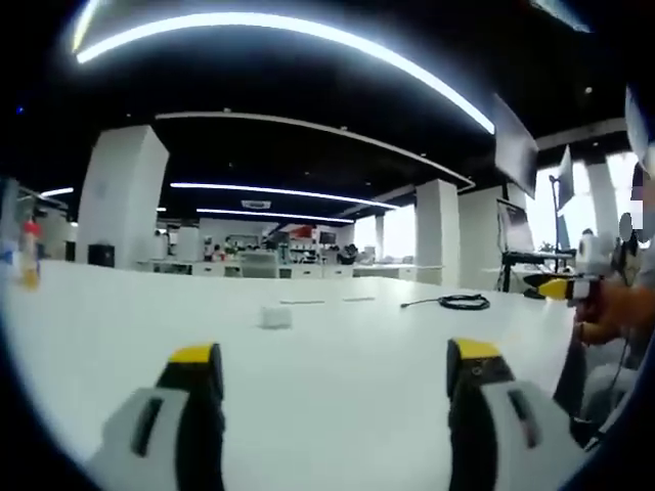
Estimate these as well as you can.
please estimate depth for the small white adapter @ column 274, row 317
Options: 0.6 feet | 1.2 feet
1.2 feet
Given the surface at column 361, row 294 and the surface at column 328, row 330, return the one closer to the camera.
Options: the surface at column 328, row 330 | the surface at column 361, row 294
the surface at column 328, row 330
Would you say the surface at column 474, row 183 sits under 30 feet away from the camera?
Options: Yes | No
Yes
Estimate how far from the lens the surface at column 457, row 208 is.
Options: 14.3 feet | 21.9 feet
14.3 feet
Find the distance between the surface at column 177, row 255 and the camera.
Options: 11.1 feet | 6.9 feet
6.9 feet
Which is nearest the camera out of the surface at column 421, row 182 and the surface at column 287, row 249?
Options: the surface at column 421, row 182 | the surface at column 287, row 249
the surface at column 421, row 182
The surface at column 474, row 183 from the surface at column 457, row 208, distance?
Options: 2.6 feet | 9.2 feet | 4.0 feet | 6.1 feet
2.6 feet
